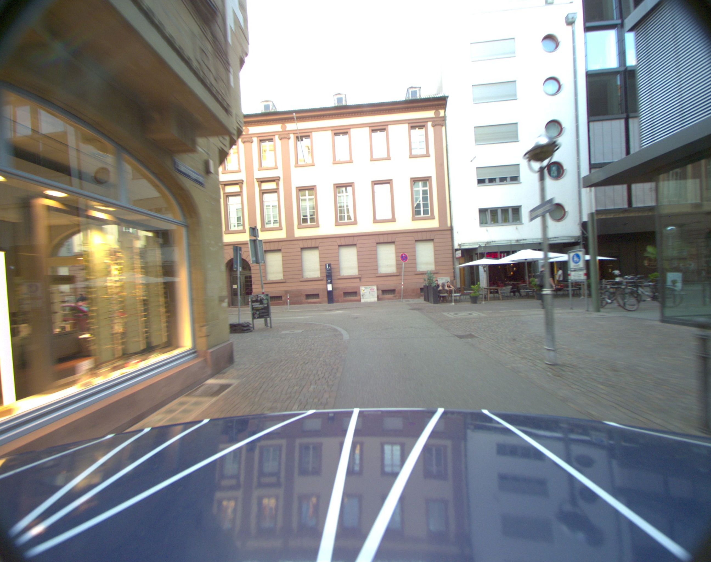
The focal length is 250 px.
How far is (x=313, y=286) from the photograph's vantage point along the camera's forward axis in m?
17.9

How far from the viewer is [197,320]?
13.3 ft

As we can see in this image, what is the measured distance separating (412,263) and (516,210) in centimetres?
830

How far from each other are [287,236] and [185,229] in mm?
14348

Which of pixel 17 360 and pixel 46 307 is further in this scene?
pixel 46 307

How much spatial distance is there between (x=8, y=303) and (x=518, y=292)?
18.6m

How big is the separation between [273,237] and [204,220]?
46.8 ft

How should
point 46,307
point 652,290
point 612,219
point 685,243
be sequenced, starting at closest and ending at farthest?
point 652,290 < point 46,307 < point 612,219 < point 685,243

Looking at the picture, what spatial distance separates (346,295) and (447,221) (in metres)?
8.76

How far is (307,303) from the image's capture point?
17.9 meters

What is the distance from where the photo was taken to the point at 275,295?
18.0 meters

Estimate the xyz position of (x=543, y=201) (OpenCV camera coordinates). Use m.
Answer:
(3.03, -1.33, 4.05)

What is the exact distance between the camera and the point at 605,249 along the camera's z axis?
1686 centimetres

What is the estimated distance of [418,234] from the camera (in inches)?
686

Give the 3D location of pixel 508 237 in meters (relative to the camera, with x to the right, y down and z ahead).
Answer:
(10.46, -3.17, 17.21)

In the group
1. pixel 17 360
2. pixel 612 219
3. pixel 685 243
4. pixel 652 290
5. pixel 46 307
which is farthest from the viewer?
pixel 685 243

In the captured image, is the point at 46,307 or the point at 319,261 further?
the point at 319,261

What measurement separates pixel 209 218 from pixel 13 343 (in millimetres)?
2770

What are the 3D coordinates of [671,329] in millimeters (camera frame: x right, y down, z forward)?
(7505, 1079, 5950)

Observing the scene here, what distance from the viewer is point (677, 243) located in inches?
671

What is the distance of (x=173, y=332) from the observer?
13.6ft

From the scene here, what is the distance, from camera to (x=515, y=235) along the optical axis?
17173mm
